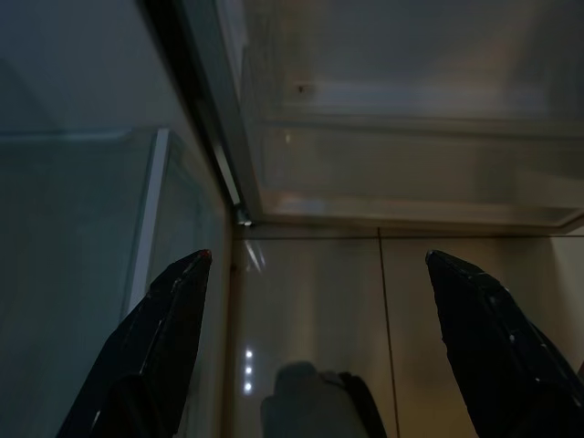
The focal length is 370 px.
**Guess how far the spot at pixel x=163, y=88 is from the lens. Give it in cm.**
25.3 centimeters

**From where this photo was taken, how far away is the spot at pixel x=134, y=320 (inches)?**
3.0 inches

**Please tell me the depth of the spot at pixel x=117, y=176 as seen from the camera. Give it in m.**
0.268 meters

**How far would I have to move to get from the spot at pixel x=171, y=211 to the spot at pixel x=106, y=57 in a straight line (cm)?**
11.3 centimeters

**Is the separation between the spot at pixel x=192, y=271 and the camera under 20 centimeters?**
yes

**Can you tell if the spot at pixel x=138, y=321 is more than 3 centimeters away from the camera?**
yes

